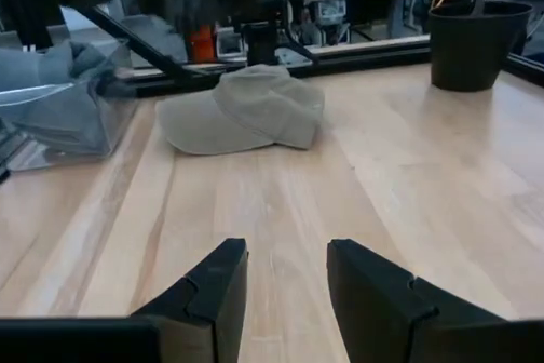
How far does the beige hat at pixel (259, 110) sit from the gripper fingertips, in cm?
31.1 centimetres
